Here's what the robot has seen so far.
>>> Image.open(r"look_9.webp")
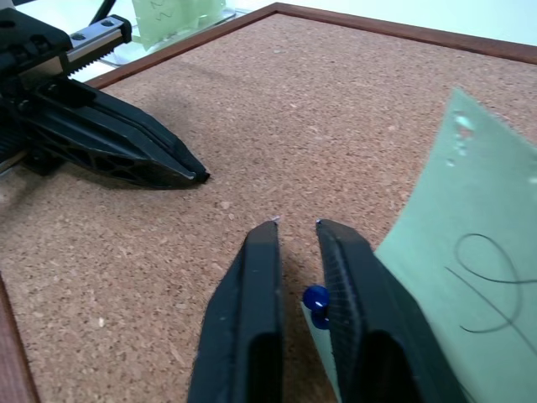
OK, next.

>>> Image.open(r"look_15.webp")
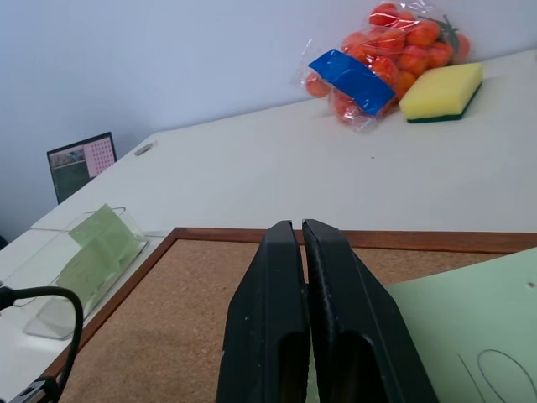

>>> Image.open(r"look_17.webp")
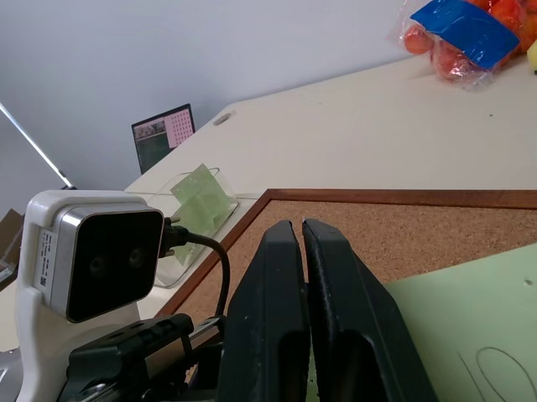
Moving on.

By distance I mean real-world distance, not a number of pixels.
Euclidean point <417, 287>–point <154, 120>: 1015 millimeters.
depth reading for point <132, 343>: 117 millimeters.
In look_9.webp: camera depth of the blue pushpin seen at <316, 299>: 87 millimeters.
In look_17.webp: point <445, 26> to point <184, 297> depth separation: 60 millimeters.
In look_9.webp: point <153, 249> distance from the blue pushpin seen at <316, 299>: 64 millimeters.
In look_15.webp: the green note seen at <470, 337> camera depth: 76 millimeters.
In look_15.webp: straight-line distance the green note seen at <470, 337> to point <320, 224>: 44 millimeters.
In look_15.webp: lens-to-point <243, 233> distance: 323 millimeters.
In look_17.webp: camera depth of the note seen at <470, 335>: 75 millimeters.
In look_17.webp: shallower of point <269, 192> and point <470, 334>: Point <470, 334>.
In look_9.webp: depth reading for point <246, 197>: 133 millimeters.
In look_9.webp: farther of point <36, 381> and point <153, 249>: Point <153, 249>.
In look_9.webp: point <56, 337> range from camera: 101 millimeters.
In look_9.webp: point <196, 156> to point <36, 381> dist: 103 millimeters.
